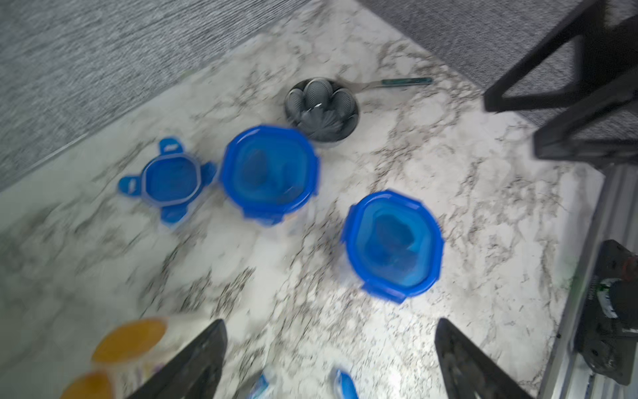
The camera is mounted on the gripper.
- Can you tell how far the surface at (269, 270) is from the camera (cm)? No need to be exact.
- roughly 30 cm
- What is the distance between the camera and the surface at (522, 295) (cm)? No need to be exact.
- roughly 33 cm
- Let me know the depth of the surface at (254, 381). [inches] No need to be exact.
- roughly 10 in
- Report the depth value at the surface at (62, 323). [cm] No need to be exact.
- roughly 25 cm
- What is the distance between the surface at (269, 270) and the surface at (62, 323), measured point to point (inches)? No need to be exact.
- roughly 9 in
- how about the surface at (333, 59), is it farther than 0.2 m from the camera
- yes
